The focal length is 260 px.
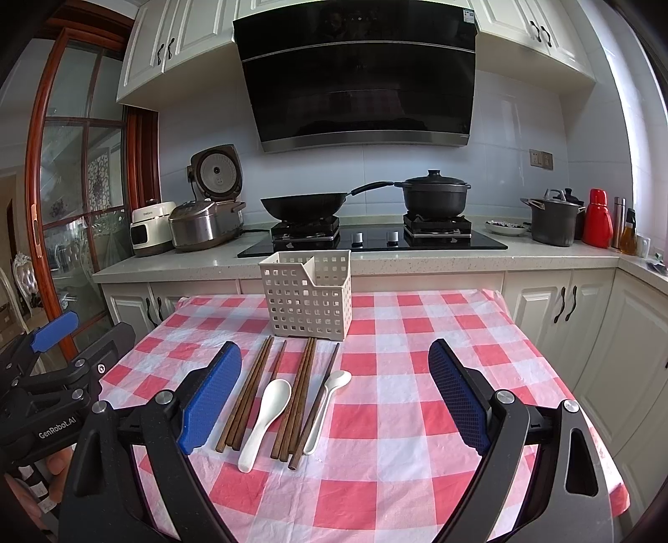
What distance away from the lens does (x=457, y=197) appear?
0.745 meters

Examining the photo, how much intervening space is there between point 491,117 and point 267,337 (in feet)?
4.480

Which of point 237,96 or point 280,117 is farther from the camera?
point 237,96

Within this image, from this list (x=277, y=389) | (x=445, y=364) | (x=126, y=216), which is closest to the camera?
(x=445, y=364)

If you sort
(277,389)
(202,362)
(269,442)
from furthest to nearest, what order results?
(202,362), (277,389), (269,442)

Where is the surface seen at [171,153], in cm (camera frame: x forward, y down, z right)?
(115.0, -70.9, -95.1)

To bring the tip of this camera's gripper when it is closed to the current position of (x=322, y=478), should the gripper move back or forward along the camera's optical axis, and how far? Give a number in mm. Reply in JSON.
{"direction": "forward", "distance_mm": 78}

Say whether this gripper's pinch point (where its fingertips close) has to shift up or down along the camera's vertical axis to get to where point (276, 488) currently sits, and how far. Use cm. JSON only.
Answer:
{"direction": "down", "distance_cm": 18.1}

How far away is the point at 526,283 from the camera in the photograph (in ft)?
2.002

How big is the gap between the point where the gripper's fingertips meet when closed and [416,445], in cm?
20.7

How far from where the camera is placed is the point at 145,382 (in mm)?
334

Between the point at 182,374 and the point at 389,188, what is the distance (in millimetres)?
1079

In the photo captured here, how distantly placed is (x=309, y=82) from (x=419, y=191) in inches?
23.83

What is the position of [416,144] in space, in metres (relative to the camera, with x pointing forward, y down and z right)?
(1.038, -0.606, 0.372)

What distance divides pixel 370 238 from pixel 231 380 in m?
0.753

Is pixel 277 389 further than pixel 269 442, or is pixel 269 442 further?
pixel 277 389

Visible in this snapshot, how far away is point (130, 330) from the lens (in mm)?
125

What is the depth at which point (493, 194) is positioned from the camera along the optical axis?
1068 millimetres

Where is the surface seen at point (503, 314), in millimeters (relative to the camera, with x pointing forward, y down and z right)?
(479, 85, 370)

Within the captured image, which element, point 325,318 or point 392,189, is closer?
point 325,318

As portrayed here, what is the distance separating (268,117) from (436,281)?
0.906 metres

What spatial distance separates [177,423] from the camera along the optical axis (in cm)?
6.3

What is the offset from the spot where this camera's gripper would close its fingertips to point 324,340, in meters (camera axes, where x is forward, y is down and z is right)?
(0.336, 0.081, -0.022)

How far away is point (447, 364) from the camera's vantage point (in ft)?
0.309

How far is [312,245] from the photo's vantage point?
0.787 meters

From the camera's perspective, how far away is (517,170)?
1002 mm

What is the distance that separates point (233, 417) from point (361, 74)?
1.086m
